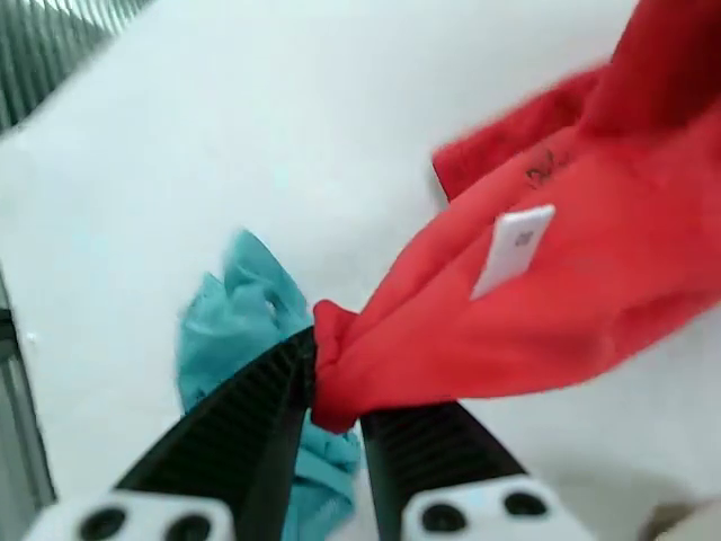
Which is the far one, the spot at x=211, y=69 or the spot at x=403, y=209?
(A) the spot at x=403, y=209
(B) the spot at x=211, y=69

(B) the spot at x=211, y=69

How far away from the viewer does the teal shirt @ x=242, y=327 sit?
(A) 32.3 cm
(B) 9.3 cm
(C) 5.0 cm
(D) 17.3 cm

(A) 32.3 cm

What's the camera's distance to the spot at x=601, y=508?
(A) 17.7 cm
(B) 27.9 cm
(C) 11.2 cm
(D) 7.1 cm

(B) 27.9 cm

